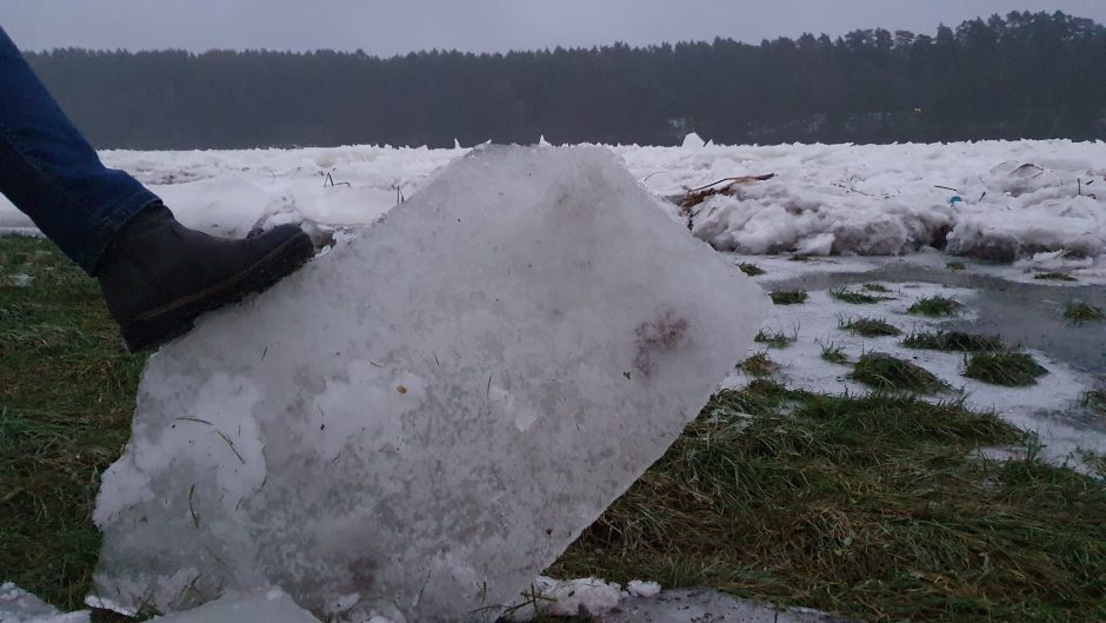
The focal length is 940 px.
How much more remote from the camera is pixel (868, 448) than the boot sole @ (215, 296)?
~0.62 meters

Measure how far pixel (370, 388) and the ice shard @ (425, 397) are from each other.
~0.08 meters

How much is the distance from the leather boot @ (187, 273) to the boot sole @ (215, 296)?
~0.05 meters

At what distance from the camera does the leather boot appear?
~1.26 meters

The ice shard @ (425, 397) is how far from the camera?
~1.27 meters

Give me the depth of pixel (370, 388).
~1.28 meters

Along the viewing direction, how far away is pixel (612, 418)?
~1.30 meters

